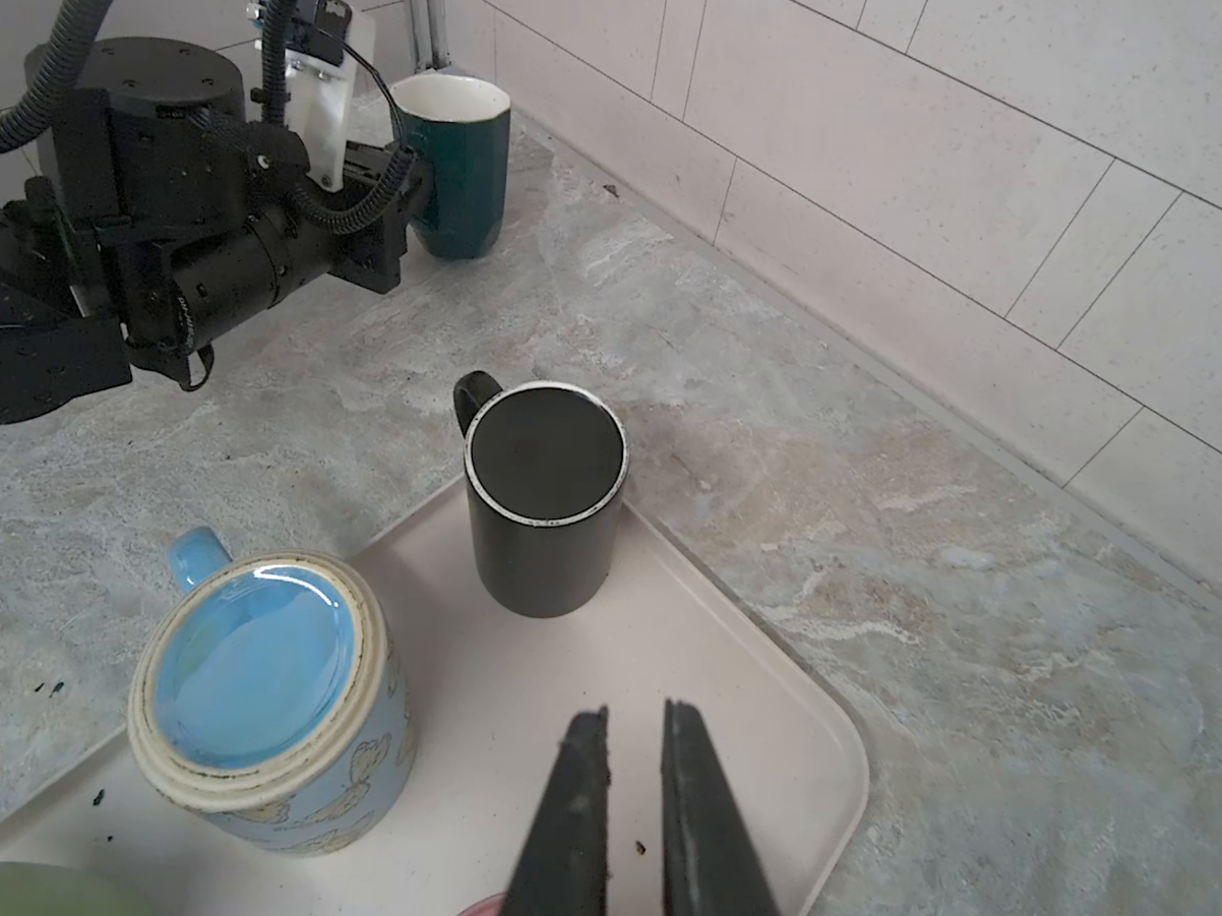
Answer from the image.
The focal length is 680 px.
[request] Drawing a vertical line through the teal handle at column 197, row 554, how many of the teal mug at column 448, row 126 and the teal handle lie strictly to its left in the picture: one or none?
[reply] None
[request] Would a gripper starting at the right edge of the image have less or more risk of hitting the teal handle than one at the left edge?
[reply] Less
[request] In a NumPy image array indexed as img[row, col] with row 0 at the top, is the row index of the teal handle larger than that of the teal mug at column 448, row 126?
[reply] Yes
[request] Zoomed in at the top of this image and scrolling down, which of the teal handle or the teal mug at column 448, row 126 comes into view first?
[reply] The teal mug
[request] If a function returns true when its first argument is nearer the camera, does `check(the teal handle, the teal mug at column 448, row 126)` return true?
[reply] Yes
